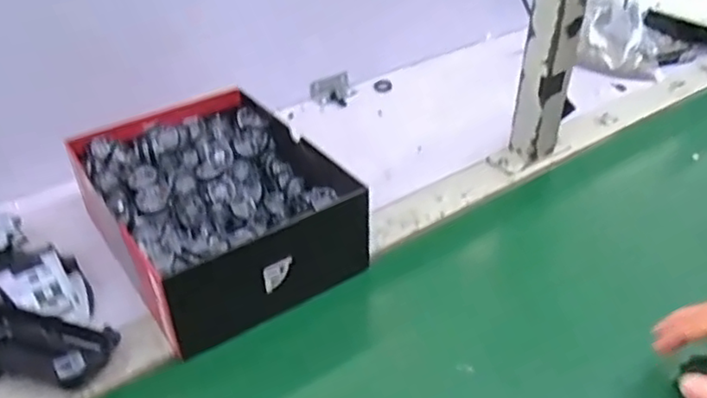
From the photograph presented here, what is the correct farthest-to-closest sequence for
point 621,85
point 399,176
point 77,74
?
point 77,74, point 621,85, point 399,176

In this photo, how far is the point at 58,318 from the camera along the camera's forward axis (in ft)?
1.642

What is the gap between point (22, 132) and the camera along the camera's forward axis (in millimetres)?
1169

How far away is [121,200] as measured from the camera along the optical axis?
55.7cm

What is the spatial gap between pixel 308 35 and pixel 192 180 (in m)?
0.504

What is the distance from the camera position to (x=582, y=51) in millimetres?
898

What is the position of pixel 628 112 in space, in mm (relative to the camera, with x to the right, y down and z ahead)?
(350, -110, 805)

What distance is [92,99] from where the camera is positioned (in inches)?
49.60

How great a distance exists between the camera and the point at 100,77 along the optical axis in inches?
50.49

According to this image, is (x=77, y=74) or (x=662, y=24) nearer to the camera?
(x=662, y=24)

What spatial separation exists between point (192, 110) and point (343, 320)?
0.873 feet

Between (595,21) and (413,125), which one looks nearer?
(413,125)

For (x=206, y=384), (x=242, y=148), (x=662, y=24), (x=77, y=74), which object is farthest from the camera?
(x=77, y=74)

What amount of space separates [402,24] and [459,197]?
1.311ft

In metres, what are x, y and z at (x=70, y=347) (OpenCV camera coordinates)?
(-0.222, 0.116, 0.496)

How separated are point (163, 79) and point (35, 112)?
0.247 m

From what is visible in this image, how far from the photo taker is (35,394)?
18.22 inches

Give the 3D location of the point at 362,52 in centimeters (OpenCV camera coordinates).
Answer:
(1.4, -23.4, 100.9)

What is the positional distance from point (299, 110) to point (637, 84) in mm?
462

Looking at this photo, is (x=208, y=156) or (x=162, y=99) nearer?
(x=208, y=156)

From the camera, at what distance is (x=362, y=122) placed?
79.9 cm

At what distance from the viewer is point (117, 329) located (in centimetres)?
51.6

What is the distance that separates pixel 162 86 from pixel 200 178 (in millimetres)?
769
